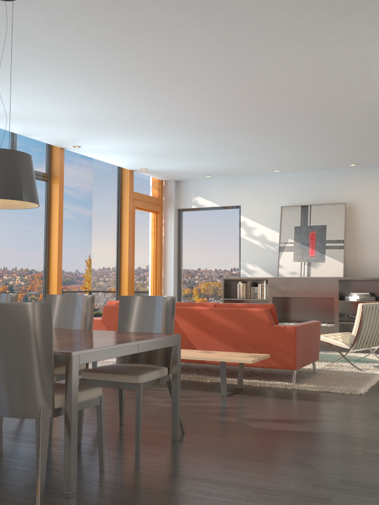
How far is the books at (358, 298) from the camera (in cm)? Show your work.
Edge pixels: (344, 298), (375, 298)
Real size ≈ 52.5 cm
Size in the image = 375 - 344 = 31 px
Focal length ≈ 580 px
Depth = focal length · real size / size in the image = 580 · 52.5 / 31 = 982.3 cm
